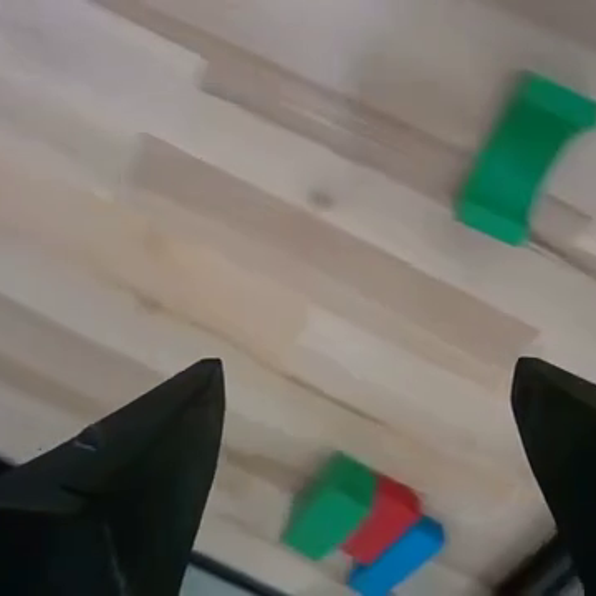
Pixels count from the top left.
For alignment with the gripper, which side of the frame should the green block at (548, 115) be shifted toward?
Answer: Left.
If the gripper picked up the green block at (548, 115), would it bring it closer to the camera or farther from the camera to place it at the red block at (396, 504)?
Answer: Farther.
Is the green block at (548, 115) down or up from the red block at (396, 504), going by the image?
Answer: Up.
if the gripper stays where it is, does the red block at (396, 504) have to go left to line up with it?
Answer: Yes.
